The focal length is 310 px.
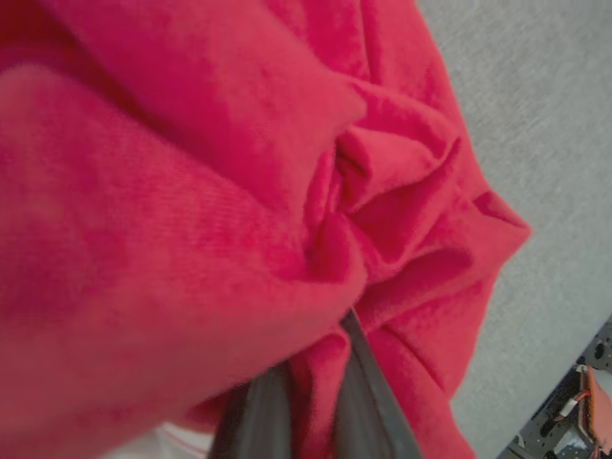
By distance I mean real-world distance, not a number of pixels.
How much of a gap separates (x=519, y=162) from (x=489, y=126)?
2.1 cm

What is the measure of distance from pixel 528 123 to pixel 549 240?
53mm

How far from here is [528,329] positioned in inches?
5.70

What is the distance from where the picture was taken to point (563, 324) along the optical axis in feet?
0.49

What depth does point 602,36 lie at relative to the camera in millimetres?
129

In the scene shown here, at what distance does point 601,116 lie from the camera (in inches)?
5.21

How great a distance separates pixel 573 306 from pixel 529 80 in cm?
10.9

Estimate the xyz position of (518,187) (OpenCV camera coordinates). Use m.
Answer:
(0.088, -0.017, 0.129)

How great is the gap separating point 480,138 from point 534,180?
3.2 centimetres

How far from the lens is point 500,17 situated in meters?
0.12

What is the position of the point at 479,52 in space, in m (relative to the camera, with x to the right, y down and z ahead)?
(0.065, -0.067, 0.115)

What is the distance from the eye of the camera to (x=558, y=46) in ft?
0.40

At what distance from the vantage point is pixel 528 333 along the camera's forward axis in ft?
0.48

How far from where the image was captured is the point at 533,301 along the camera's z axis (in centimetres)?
14.2

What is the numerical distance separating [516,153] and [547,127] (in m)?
0.02

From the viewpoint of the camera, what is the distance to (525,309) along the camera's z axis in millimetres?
142

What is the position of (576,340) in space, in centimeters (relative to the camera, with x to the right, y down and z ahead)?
(13.6, 5.6, 15.4)
